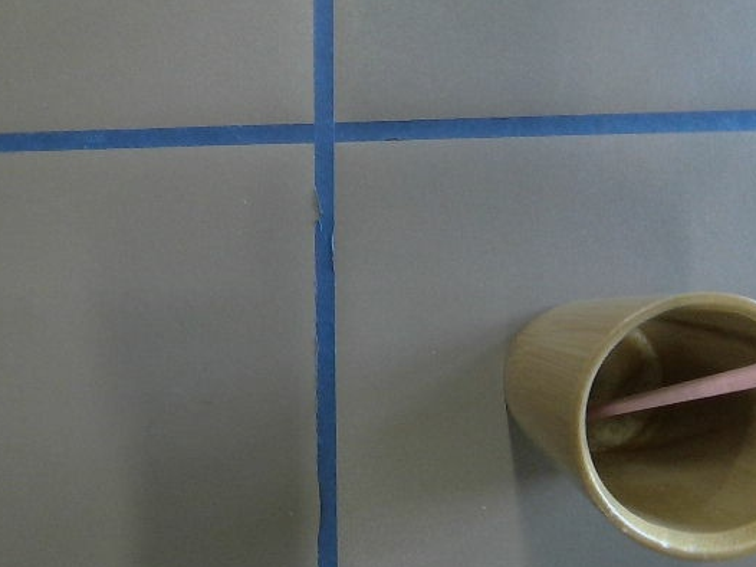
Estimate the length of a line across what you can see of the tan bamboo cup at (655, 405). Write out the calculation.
True size ≈ 7.8 cm
Opposite edges: (655, 300), (655, 550)
Size in the image = 550 - 300 = 250 px
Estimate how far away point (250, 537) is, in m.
0.35
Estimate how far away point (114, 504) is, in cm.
35.2
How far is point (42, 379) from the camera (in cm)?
35.3
